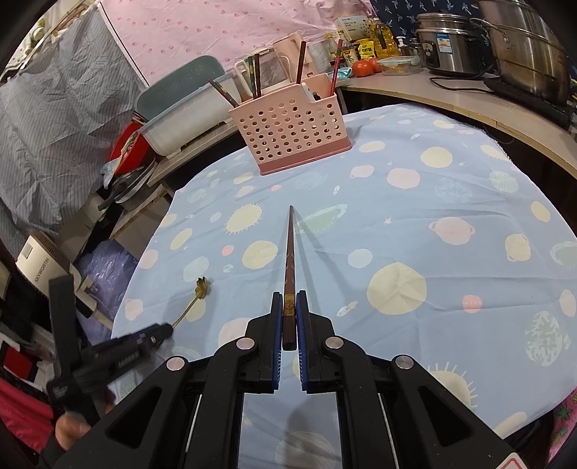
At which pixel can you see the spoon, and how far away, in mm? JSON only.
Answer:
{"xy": [199, 290], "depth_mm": 260}

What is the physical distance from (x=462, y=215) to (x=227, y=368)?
10.19 inches

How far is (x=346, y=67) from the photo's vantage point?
2.734 ft

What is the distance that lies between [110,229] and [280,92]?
1148mm

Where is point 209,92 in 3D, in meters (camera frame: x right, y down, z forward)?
(-0.275, -0.500, 0.643)

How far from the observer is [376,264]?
201 millimetres

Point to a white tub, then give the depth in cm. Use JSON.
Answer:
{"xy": [183, 108], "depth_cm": 64.4}

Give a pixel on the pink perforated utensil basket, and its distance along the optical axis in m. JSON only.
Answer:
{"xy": [289, 134], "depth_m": 0.372}

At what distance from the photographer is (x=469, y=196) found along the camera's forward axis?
0.206 m

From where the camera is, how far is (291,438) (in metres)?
0.117

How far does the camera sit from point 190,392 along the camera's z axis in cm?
5.5

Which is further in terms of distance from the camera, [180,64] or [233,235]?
[180,64]

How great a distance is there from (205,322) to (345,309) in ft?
0.505

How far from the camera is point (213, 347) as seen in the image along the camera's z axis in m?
0.202

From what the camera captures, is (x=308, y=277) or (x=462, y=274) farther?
(x=308, y=277)

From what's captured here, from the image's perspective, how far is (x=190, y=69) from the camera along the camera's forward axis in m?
0.684

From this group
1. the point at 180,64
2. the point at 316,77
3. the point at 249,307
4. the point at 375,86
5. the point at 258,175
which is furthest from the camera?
the point at 180,64

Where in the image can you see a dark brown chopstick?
(289,261)

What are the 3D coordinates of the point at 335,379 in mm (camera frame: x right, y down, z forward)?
(15, 46, 60)

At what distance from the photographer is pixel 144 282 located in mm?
337

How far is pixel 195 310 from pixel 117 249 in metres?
0.942
